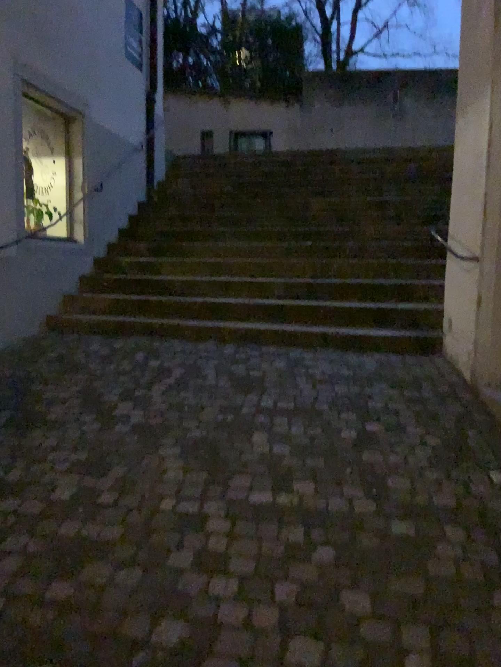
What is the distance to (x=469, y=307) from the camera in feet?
12.0

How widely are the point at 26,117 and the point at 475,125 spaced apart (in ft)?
11.0

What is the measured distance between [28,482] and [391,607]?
5.20 ft

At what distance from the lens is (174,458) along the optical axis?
2.60 meters

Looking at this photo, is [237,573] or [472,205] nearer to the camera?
[237,573]

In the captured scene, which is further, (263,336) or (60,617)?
(263,336)

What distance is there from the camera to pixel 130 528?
2080 millimetres

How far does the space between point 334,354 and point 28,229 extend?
2673 millimetres

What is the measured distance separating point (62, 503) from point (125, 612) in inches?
27.9

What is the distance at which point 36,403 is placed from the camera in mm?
3281

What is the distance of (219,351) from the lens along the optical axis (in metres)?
4.26

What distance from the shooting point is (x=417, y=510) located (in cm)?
218

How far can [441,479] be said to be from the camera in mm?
2402

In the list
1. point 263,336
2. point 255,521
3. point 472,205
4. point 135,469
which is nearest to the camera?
point 255,521

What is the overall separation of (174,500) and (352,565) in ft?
2.53

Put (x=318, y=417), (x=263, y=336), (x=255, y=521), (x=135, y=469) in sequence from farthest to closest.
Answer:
(x=263, y=336), (x=318, y=417), (x=135, y=469), (x=255, y=521)

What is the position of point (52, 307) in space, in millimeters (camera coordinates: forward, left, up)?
(4926, 1765, 168)

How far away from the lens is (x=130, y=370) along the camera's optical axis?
12.7 feet

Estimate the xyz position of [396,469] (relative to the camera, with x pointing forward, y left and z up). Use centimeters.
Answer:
(249, -66, -65)

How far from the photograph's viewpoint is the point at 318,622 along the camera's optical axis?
5.30 feet

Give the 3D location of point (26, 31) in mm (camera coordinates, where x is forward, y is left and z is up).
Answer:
(4367, 1772, 2343)

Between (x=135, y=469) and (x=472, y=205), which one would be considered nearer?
(x=135, y=469)

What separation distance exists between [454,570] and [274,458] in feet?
3.12
